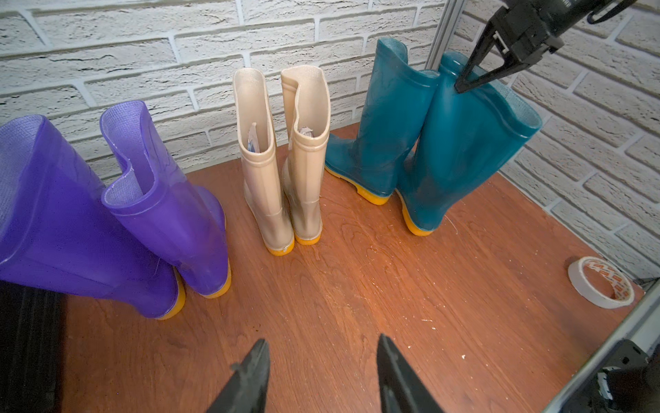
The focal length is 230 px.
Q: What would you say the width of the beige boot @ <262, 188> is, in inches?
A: roughly 1.5 inches
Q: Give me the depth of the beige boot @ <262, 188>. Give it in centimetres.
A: roughly 28.4 centimetres
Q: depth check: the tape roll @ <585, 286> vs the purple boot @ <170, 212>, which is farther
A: the tape roll
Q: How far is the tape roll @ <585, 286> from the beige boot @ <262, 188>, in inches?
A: roughly 24.4 inches
